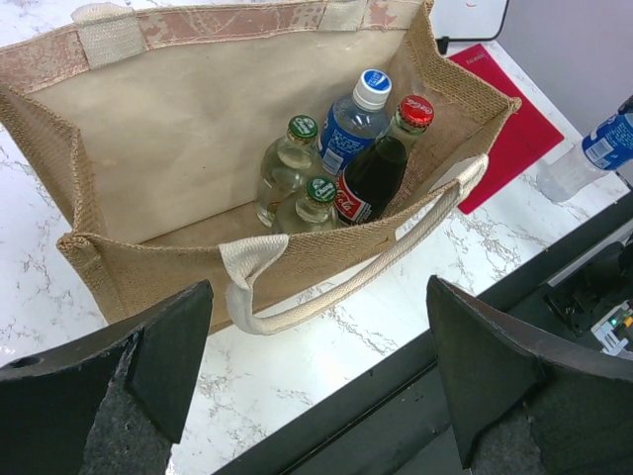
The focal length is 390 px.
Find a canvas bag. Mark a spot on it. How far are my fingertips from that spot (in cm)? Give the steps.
Where the fingertips would meet: pixel (318, 287), depth ≈ 14.9 cm
Canvas bag: pixel (143, 114), depth ≈ 30.8 cm
Ahead = object depth - fingertip depth = 30.8 - 14.9 = 15.9 cm
Right of the fingertips ≈ -14.1 cm
Down from the fingertips ≈ -11.8 cm
Straight-line distance = √(ahead² + right² + down²) = √(15.9² + (-14.1)² + (-11.8)²) = 24.3 cm
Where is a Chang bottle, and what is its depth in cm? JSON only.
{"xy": [307, 212], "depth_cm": 34.2}
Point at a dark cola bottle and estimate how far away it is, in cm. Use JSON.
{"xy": [370, 182], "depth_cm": 34.5}
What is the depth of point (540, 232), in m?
0.60
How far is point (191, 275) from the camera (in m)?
0.23
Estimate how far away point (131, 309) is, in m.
0.27
